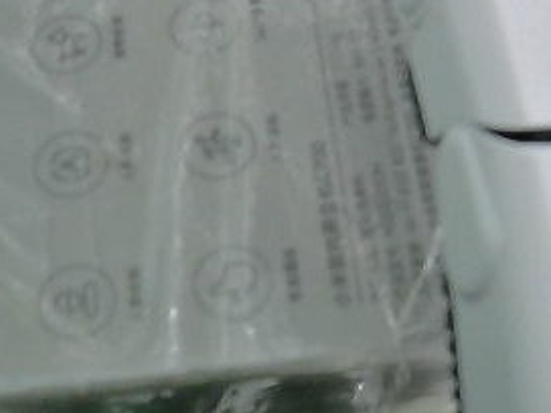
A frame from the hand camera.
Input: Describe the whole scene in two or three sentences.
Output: A pale grey, box-like surface under shiny, wrinkled clear plastic fills most of the view. It is printed with circled icons and lines of small dark text that are turned sideways. Smooth white parts are at the right edge, and a dark, shiny strip runs along the bottom.
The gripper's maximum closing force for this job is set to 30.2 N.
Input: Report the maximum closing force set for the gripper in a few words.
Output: 30.2 N
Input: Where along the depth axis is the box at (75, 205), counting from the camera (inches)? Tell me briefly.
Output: The depth is 4.5 inches.
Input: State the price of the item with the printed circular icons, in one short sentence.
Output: I can't tell its price from the photo.
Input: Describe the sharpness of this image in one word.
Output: Blurry
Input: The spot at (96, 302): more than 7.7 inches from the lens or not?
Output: No.
